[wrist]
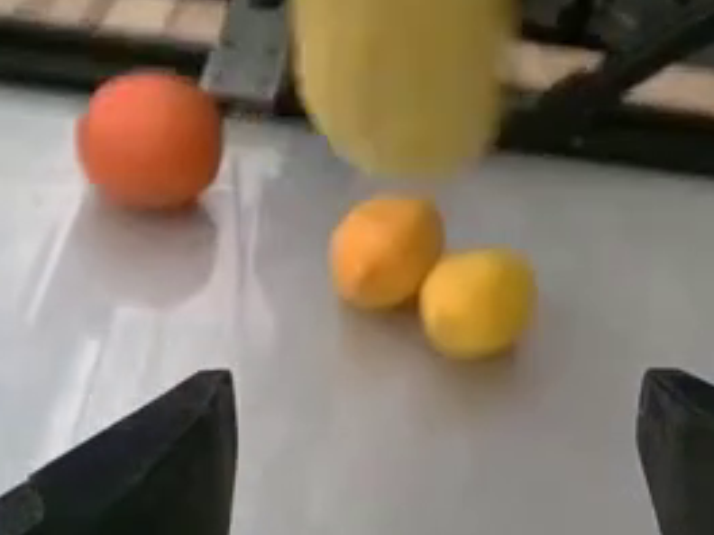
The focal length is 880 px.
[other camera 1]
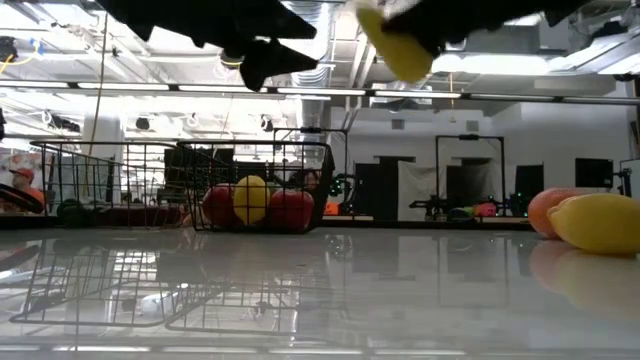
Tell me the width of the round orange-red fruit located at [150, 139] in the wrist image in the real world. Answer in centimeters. Somewhere near 7.5 cm.
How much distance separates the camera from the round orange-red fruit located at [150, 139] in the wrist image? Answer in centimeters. Close to 44.8 cm.
